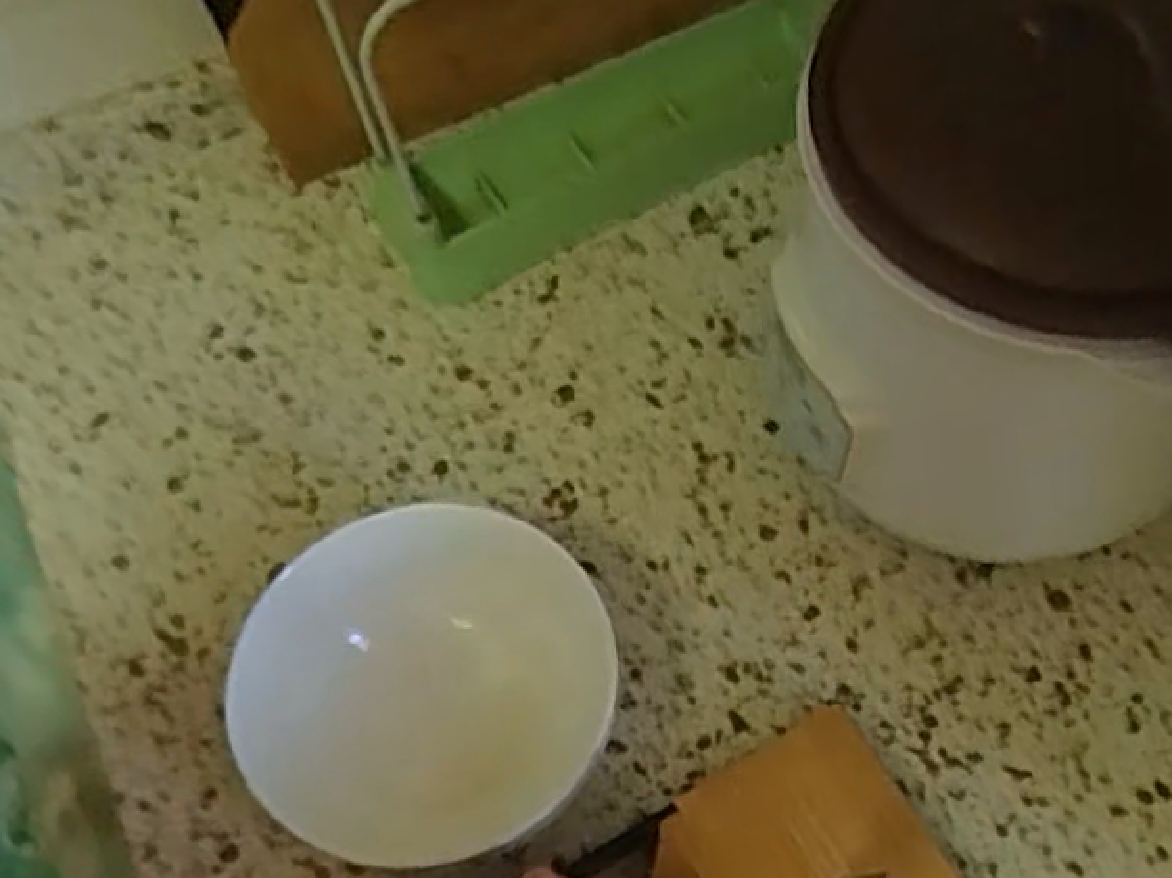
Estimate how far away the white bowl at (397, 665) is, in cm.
50.3
